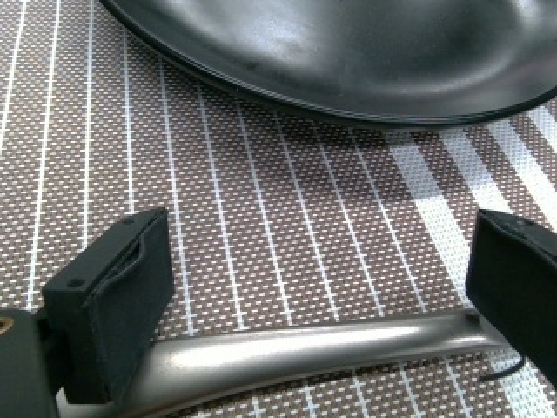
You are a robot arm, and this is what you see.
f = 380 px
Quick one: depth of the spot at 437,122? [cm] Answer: Roughly 10.8 centimeters
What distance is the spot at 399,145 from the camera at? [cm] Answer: Roughly 13.7 centimeters
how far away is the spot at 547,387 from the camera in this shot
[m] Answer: Roughly 0.098 meters
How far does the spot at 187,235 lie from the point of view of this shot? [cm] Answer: Roughly 11.0 centimeters
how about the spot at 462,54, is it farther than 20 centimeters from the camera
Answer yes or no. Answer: No
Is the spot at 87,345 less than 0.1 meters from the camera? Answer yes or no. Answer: Yes
